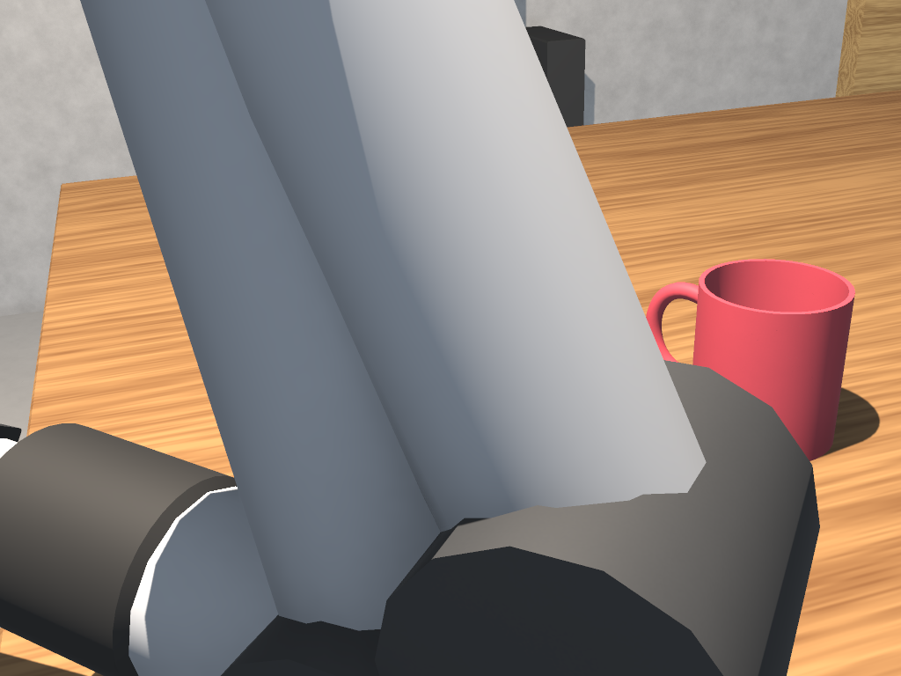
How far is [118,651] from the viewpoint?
0.836 feet

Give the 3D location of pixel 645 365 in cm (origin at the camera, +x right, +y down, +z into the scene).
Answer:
(3.8, 0.5, 19.0)

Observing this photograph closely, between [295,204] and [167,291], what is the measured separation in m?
0.670

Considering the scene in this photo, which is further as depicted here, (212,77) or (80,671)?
(80,671)

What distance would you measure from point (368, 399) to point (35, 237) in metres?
2.541

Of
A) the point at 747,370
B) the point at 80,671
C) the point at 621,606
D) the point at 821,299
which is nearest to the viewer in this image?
the point at 621,606

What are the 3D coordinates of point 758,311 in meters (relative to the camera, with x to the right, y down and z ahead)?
(0.161, -0.014, 0.514)

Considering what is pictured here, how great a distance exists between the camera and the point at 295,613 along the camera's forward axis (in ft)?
0.729

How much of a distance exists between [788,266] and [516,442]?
44.2 cm

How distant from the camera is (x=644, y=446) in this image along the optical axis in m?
0.187

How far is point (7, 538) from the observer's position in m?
0.267

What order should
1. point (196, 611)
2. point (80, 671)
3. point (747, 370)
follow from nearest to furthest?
1. point (196, 611)
2. point (80, 671)
3. point (747, 370)

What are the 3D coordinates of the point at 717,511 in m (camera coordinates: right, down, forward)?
(0.052, 0.034, 0.191)

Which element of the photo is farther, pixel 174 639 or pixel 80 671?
pixel 80 671

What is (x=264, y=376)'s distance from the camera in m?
0.197

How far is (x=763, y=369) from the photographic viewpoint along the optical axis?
0.524m

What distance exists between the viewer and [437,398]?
18.2 cm

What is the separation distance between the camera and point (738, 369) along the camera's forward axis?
0.531m

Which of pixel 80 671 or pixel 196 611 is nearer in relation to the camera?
pixel 196 611

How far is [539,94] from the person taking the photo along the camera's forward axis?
181mm

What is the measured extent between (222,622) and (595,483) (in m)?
0.111

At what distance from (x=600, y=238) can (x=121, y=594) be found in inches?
6.09

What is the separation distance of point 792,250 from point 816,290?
0.992 ft
